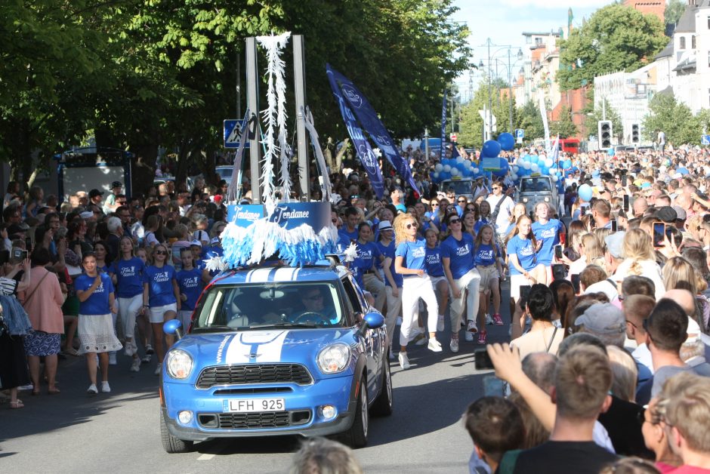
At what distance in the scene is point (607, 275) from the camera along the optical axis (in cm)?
1034

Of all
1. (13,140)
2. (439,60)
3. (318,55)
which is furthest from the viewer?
(439,60)

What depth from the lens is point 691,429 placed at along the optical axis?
12.6 feet

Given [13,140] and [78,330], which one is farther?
[13,140]

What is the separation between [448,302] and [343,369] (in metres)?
7.20

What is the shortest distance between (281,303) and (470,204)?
27.2 ft

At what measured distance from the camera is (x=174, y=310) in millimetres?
13664

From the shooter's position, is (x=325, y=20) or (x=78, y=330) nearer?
(x=78, y=330)

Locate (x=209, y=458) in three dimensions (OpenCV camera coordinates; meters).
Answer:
(-1.23, 1.87, 9.21)

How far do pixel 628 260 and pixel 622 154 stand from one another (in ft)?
203

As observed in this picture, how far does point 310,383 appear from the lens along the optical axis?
8836 mm

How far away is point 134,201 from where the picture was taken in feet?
68.0

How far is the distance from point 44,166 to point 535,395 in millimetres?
23142

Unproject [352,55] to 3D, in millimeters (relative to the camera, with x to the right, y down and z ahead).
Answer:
(-81, -5584, 33594)

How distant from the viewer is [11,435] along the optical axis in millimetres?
10367

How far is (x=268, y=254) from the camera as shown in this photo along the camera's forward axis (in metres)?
10.8

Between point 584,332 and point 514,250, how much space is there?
29.1 feet

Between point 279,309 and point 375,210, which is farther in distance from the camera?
point 375,210

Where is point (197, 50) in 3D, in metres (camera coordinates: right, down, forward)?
(-3.87, -4.59, 26.86)

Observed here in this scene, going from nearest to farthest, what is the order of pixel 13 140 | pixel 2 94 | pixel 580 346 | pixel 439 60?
pixel 580 346 → pixel 2 94 → pixel 13 140 → pixel 439 60

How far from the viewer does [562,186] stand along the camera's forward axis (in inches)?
1699

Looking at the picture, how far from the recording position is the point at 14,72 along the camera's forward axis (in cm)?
1573

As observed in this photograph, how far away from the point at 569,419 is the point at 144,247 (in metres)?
12.0
